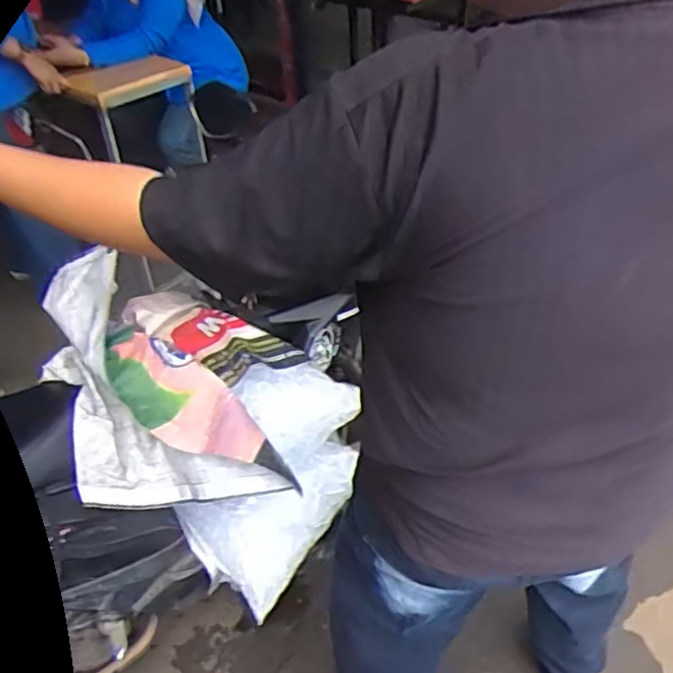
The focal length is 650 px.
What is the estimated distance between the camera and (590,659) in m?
1.302

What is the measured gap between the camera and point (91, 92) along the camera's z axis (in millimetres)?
2071

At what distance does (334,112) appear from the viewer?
54.4 cm

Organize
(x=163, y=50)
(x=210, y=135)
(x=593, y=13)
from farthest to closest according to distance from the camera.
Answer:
(x=163, y=50) > (x=210, y=135) > (x=593, y=13)

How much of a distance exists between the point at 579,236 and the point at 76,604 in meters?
1.095

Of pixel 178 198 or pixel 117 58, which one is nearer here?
pixel 178 198

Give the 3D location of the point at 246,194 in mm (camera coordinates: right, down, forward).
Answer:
(-83, -130, 596)

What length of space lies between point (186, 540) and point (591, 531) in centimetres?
88.8

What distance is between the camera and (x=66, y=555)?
45.15 inches

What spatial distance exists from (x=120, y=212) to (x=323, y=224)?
21.8 centimetres

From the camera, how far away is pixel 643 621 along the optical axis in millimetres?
1540

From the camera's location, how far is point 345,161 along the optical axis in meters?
0.545

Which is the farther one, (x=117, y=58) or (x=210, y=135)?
(x=117, y=58)

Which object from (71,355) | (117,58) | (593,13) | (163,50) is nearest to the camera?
(593,13)

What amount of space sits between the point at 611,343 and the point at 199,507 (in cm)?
92.4

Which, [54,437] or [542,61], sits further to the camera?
[54,437]

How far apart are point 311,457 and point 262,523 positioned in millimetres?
159

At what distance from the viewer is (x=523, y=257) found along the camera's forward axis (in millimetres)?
541

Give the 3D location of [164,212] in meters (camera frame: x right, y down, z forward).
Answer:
(-0.165, -0.119, 0.625)

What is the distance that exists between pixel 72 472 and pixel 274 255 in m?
0.784

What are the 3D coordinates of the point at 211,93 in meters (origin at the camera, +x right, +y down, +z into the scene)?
(-0.180, -0.351, 0.939)

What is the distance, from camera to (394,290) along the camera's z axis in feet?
1.965

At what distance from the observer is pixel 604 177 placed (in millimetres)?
504
